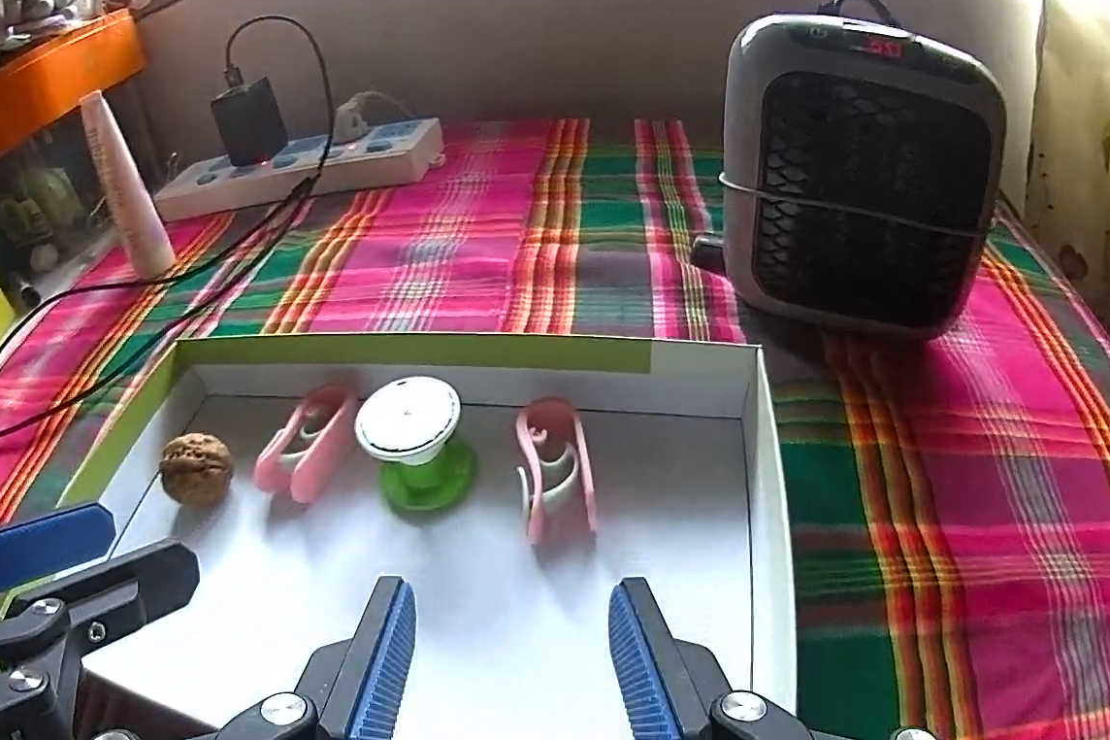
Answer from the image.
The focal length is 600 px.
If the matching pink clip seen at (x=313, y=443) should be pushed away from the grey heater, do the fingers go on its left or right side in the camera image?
right
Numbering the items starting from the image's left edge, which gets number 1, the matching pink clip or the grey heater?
the matching pink clip
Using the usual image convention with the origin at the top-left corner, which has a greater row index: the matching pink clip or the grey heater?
the matching pink clip
